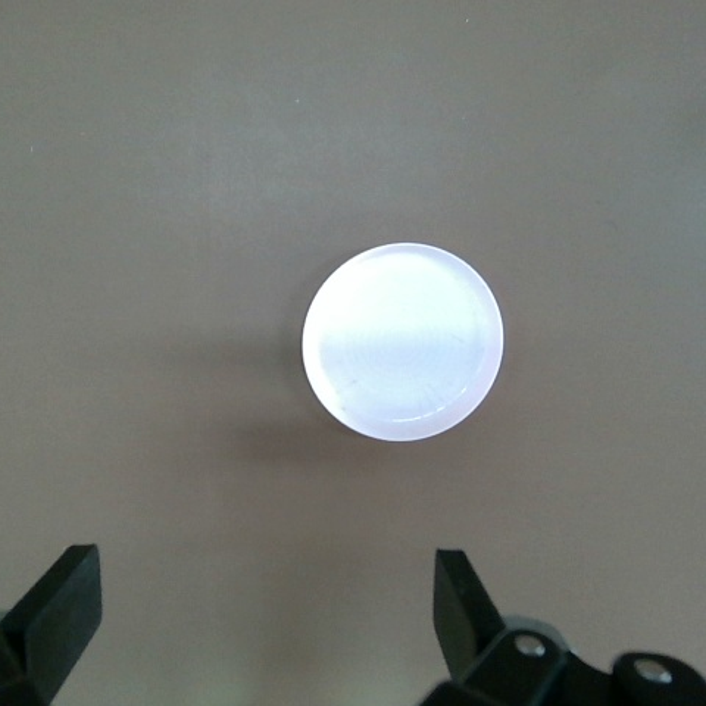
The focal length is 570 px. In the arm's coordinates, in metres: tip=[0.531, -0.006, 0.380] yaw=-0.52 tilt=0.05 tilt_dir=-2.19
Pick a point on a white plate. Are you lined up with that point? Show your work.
White plate: at (402, 330)
Going straight down, the gripper lands at: (296, 351)
Gap right in the picture ≈ 0.099 m
Gap up in the picture ≈ 0.020 m
Picture right, in the arm's axes = (cos(yaw), sin(yaw)) = (cos(-0.52), sin(-0.52)) = (0.868, -0.497)
Picture up, in the arm's axes = (-sin(yaw), cos(yaw)) = (0.497, 0.868)
Move = gap right · picture right + gap up · picture up = 0.099 · (0.868, -0.497) + 0.020 · (0.497, 0.868) = (0.096, -0.032) m
Goal = tip + move = (0.531, -0.006) + (0.096, -0.032) = (0.627, -0.038) m
Distance to move = √(0.096² + (-0.032)²) = 0.101 m
Lined up (within 0.02 m)? 0.101 ≥ 0.02, so no
